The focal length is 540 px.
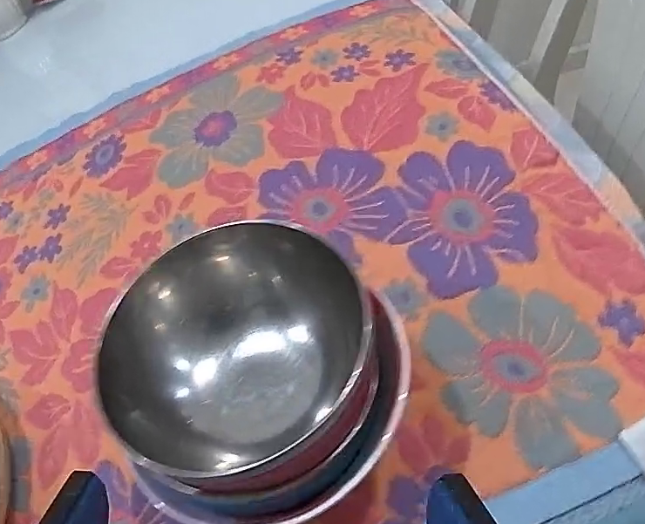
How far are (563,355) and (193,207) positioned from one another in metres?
0.280

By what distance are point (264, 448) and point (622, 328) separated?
8.10 inches

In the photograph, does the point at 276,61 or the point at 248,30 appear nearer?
the point at 276,61

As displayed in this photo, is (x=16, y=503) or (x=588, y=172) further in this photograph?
(x=588, y=172)

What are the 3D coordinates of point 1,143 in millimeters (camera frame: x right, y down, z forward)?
(-399, -166, 586)

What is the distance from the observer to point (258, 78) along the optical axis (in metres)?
0.478

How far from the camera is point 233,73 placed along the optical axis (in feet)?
1.628

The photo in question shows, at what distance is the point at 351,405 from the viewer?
0.192 metres

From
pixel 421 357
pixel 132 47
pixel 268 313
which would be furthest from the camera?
pixel 132 47

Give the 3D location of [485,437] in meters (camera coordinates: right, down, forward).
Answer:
(0.085, 0.086, 0.255)

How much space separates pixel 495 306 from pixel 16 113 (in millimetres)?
642

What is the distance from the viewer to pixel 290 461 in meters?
0.181

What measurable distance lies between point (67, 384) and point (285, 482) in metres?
0.219

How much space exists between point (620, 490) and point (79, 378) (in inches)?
13.44

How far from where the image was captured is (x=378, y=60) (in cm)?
45.5

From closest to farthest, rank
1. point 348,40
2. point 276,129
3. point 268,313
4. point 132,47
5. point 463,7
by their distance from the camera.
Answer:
point 268,313
point 276,129
point 348,40
point 132,47
point 463,7

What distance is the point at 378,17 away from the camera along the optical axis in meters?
0.495

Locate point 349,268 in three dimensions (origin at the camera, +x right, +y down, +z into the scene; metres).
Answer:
(0.011, 0.003, 0.215)

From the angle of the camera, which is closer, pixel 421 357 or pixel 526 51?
pixel 421 357

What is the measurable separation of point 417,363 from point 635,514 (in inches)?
5.77

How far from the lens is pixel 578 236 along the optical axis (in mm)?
306

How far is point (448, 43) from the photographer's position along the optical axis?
44.5cm

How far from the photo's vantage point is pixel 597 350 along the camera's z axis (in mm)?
264
